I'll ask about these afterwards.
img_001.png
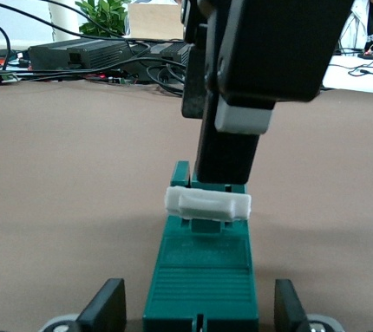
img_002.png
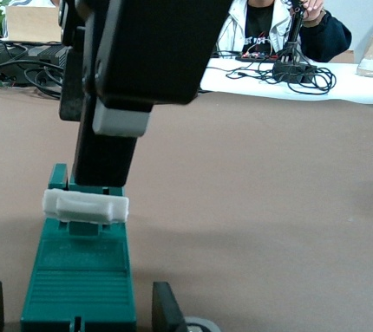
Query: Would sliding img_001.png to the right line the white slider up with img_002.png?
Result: no
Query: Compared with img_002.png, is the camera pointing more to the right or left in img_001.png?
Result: left
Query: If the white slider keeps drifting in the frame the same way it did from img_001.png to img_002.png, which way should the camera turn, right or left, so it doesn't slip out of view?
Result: left
